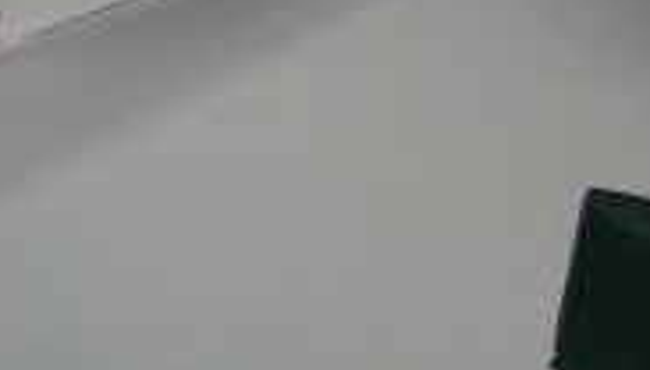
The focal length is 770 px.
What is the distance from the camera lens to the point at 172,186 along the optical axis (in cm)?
27.0

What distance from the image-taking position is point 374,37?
1.267 feet

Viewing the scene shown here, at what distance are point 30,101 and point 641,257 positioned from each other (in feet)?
0.831

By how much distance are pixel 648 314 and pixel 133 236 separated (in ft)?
0.613

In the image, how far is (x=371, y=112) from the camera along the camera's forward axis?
0.335 metres

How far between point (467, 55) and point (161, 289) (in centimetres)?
21.8

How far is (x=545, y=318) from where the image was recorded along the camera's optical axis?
263 millimetres

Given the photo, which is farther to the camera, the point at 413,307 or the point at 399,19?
the point at 399,19

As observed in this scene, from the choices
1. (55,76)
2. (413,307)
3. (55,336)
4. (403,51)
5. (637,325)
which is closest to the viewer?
(637,325)

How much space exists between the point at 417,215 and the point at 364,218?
0.071ft

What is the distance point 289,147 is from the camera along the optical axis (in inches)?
11.95

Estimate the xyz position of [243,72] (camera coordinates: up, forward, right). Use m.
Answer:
(0.048, 0.336, -0.036)

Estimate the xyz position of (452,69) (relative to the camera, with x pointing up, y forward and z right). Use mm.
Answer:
(53, 378, 57)

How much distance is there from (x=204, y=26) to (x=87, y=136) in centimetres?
10.2

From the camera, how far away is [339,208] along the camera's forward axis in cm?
28.1

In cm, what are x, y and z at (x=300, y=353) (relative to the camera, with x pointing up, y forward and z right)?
(-5.0, 22.5, -0.8)

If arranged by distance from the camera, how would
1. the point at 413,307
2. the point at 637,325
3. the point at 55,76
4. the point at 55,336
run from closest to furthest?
1. the point at 637,325
2. the point at 55,336
3. the point at 413,307
4. the point at 55,76

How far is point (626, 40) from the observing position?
0.442 metres

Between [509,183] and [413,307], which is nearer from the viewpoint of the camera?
[413,307]

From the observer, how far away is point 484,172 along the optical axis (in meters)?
0.320

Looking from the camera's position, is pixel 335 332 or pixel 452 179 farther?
pixel 452 179

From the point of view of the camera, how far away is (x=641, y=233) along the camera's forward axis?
8.7 cm

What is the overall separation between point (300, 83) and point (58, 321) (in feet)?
0.541
